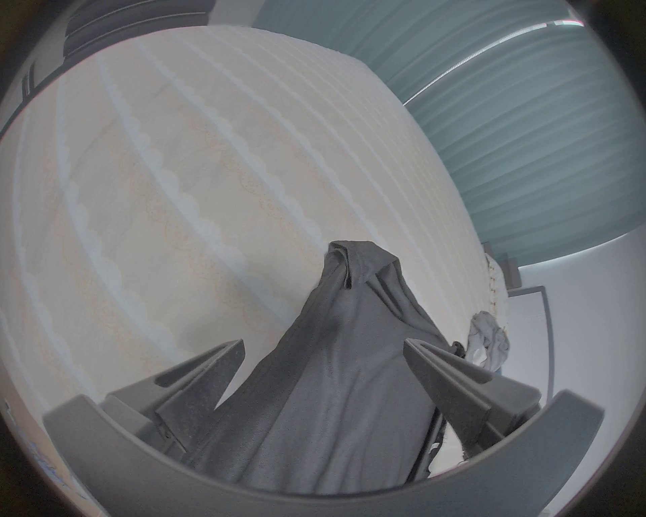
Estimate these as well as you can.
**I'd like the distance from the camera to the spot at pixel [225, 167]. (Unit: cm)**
Its depth is about 14 cm.

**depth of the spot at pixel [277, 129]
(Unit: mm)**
I'd say 177 mm.

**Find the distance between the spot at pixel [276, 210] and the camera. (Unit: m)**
Roughly 0.16 m.

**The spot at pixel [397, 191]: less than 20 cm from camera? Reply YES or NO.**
NO

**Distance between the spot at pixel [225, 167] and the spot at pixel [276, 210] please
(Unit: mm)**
63 mm or so.

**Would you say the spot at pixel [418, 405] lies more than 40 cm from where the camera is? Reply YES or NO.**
NO

